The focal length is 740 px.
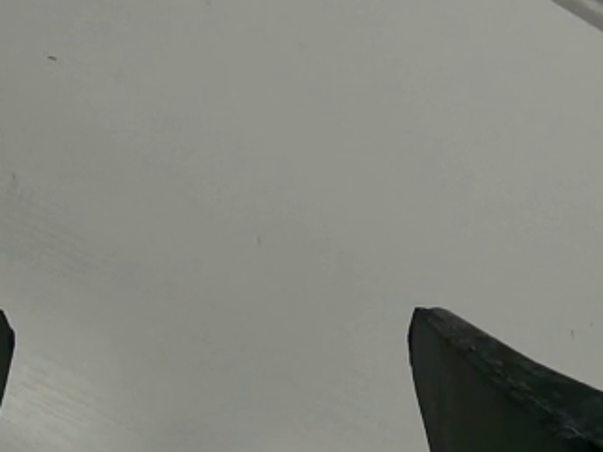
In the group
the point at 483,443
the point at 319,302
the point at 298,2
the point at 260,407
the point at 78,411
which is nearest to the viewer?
the point at 483,443

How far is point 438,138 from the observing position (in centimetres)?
42.0

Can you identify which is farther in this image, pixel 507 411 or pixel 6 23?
pixel 6 23

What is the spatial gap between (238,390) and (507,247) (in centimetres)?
17.3

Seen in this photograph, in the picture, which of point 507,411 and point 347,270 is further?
point 347,270

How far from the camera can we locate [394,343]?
1.221 feet

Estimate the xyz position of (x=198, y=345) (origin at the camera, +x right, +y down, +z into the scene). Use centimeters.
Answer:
(-4.8, 5.5, 33.7)

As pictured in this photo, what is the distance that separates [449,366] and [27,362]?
0.23 metres

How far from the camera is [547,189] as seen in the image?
1.431 ft

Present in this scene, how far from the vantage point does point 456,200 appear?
41.2 centimetres

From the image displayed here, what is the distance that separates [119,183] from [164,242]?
0.04 metres

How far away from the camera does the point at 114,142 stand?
1.157 ft

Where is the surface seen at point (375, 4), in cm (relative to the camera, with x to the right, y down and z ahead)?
(4.2, -12.8, 43.4)

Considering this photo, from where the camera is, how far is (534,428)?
0.300 ft

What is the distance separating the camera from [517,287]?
0.41 m

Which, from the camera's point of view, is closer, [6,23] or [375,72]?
[6,23]

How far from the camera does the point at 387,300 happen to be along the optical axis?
0.38 metres

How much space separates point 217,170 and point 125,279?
73 mm

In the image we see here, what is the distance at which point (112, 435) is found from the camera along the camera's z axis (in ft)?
1.02

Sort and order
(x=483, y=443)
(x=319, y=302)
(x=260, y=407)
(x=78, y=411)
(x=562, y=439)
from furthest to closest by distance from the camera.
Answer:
1. (x=319, y=302)
2. (x=260, y=407)
3. (x=78, y=411)
4. (x=483, y=443)
5. (x=562, y=439)

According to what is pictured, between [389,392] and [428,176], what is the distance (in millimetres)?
121

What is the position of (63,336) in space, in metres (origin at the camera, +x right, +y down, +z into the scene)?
(-0.105, 0.049, 0.317)

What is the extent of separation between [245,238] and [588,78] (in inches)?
9.98
